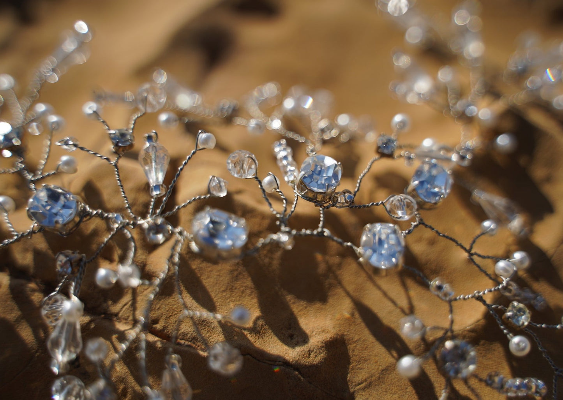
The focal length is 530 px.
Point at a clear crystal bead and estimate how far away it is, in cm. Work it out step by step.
Pixel: (66, 333)
Edge pixels: (59, 363), (75, 296)
Span in pixels = sqrt((75 - 59)^2 + (363 - 296)^2) = 69 px
Actual span: about 1.2 cm
Depth = focal length * actual span / span in pixels = 530 * 1.2 / 69 = 9.2 cm
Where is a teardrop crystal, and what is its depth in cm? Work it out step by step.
Pixel: (154, 163)
Edge pixels: (151, 133), (157, 196)
Span in pixels = sqrt((157 - 151)^2 + (196 - 133)^2) = 63 px
Actual span: about 1.2 cm
Depth = focal length * actual span / span in pixels = 530 * 1.2 / 63 = 10.1 cm
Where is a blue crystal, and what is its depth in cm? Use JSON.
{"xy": [219, 230], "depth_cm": 9.1}
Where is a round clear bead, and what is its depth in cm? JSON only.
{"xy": [225, 359], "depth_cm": 8.8}
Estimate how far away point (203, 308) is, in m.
0.097
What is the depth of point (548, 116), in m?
0.127
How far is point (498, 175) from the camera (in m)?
0.119
